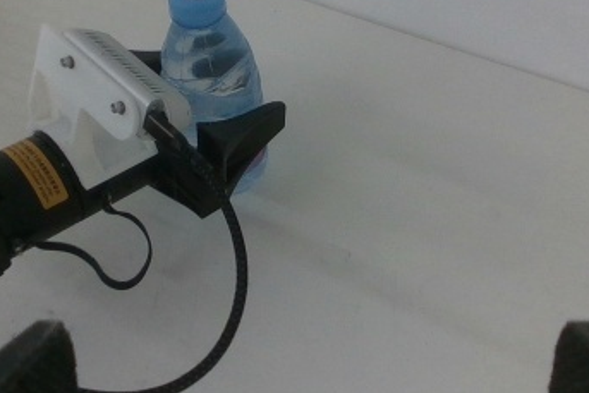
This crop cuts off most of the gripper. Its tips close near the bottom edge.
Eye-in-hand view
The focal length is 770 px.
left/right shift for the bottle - 4.1 centimetres to the left
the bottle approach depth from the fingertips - 33.8 centimetres
